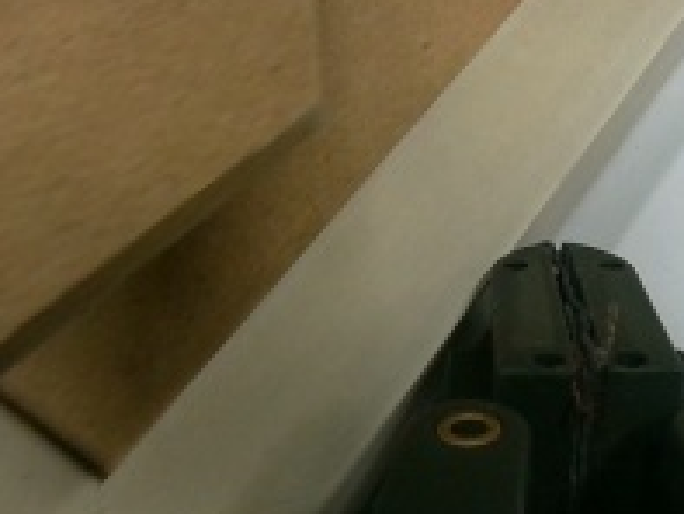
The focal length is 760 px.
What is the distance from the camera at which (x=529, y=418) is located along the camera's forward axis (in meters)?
0.08

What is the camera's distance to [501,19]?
0.15m

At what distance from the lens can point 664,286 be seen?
4.45 inches

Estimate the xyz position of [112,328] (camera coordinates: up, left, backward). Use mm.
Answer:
(-11, 34, -124)

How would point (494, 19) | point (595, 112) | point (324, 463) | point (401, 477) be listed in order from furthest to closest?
point (494, 19), point (595, 112), point (324, 463), point (401, 477)

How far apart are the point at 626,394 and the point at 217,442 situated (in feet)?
0.17

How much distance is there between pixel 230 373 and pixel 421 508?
0.05 meters

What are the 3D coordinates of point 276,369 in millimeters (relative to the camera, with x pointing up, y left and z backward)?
(-15, 8, -104)

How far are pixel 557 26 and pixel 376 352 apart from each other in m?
0.08

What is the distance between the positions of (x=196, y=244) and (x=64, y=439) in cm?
3.7

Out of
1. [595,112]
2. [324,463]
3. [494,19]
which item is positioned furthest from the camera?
[494,19]

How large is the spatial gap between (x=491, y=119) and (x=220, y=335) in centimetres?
5.7

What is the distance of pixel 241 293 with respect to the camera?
12.3 centimetres

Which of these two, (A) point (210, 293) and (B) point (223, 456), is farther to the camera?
(A) point (210, 293)

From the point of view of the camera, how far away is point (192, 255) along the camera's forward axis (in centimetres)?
13.2

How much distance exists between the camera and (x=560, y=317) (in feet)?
0.27

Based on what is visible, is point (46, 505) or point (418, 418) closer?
point (418, 418)

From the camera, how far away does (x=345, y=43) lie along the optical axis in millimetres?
155

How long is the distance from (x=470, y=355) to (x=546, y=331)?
1.3 cm

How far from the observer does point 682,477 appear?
0.07 metres

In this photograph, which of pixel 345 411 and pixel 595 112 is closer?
pixel 345 411

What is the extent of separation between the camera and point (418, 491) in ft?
0.21

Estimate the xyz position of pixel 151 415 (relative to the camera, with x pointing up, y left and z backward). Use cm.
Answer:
(-2.2, 2.6, -11.2)
